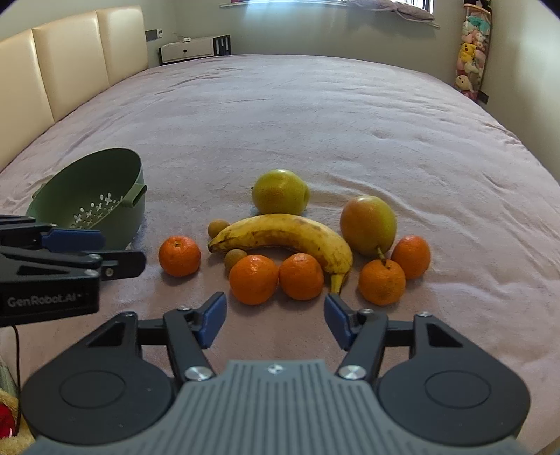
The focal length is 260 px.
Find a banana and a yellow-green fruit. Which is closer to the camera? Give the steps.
Banana: pixel (283, 234), depth ≈ 27.5 cm
Yellow-green fruit: pixel (280, 191), depth ≈ 30.3 cm
Comparison: 27.5 < 30.3
Closer: banana
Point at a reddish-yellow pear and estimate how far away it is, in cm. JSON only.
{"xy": [368, 224], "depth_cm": 25.7}
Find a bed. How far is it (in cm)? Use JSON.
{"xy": [315, 116], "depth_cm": 55.6}
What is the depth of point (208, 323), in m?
0.100
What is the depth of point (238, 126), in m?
0.530
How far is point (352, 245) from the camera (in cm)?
27.4
